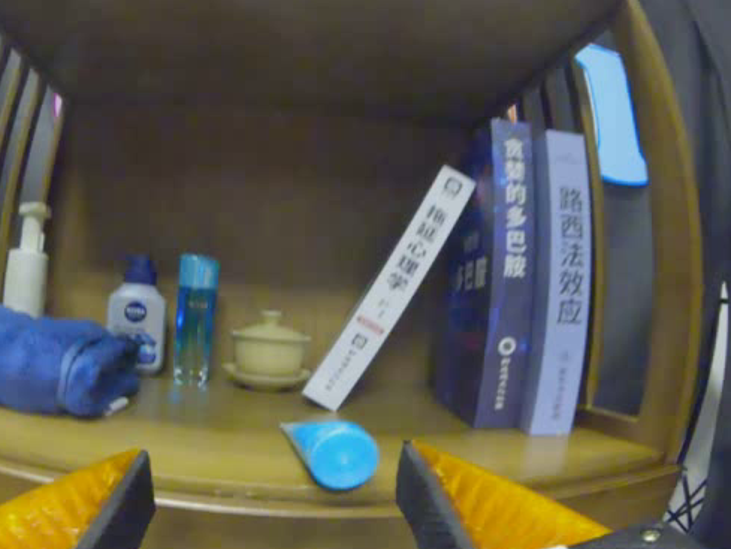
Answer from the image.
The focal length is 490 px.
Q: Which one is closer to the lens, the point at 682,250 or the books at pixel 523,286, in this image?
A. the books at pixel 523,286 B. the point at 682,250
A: B
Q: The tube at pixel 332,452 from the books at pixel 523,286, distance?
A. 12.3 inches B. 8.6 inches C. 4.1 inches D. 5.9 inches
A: B
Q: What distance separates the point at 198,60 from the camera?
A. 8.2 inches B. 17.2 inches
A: B
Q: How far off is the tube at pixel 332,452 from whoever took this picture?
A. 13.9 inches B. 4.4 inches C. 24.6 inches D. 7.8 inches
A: D
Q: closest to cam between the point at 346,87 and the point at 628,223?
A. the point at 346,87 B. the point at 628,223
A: A
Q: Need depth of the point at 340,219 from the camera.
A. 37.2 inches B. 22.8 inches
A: B
